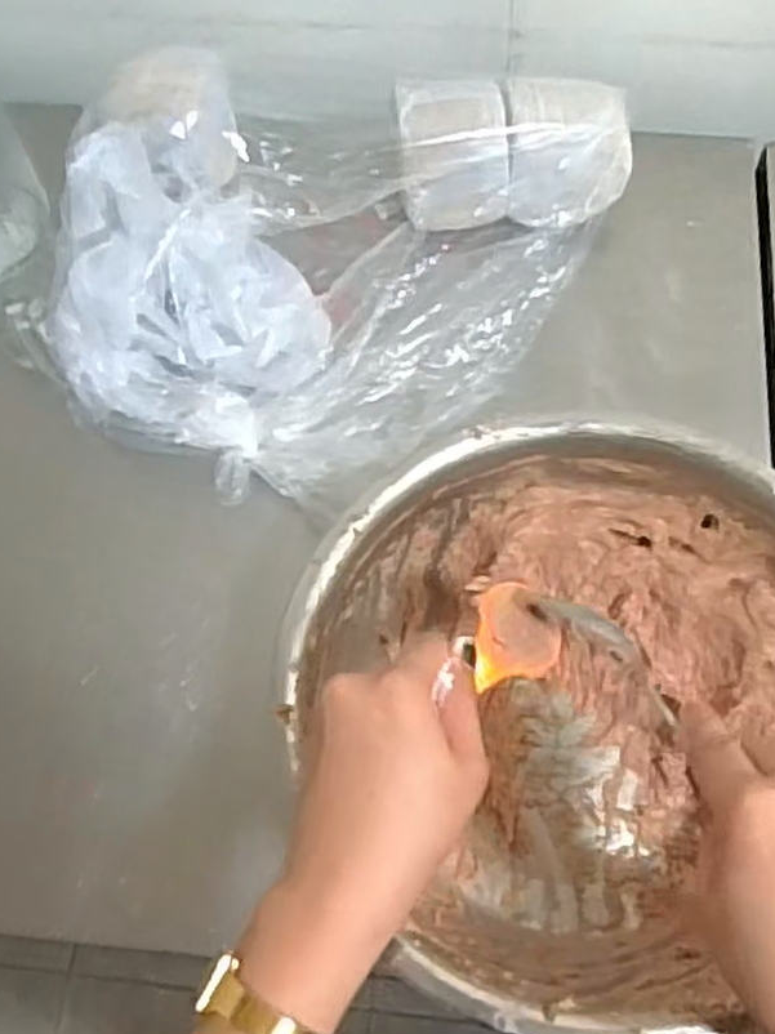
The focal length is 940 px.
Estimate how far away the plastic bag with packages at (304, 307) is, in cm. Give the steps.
Edge pixels: (62, 181), (629, 181)
Actual span: about 38.1 cm
Span in the image = 629 - 62 = 567 px
Depth = focal length * actual span / span in the image = 940 * 38.1 / 567 = 63.2 cm
